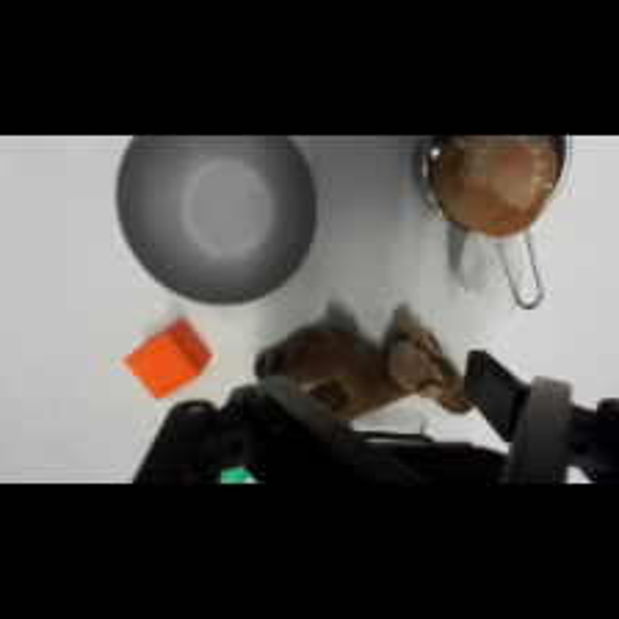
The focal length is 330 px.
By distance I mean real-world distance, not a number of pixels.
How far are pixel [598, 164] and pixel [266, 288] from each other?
~0.371 metres
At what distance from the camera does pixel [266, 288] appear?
~0.324 metres
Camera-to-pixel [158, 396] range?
~0.353 metres
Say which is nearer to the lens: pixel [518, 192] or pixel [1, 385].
pixel [518, 192]
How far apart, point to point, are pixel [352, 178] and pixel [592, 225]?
~0.272 metres
